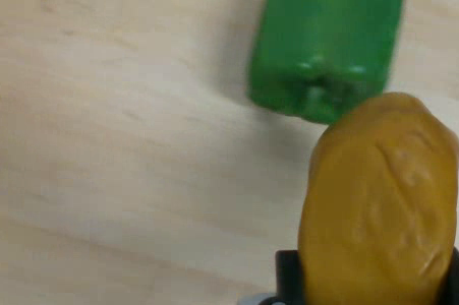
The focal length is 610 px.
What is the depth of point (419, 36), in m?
0.321
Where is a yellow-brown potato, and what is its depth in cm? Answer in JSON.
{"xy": [382, 236], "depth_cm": 16.9}
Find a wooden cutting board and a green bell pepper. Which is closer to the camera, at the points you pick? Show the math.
Wooden cutting board: pixel (97, 171), depth ~ 29.4 cm
Green bell pepper: pixel (327, 38), depth ~ 24.9 cm
Comparison: 24.9 < 29.4
Closer: green bell pepper
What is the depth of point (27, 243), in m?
0.285
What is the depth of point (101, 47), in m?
0.305
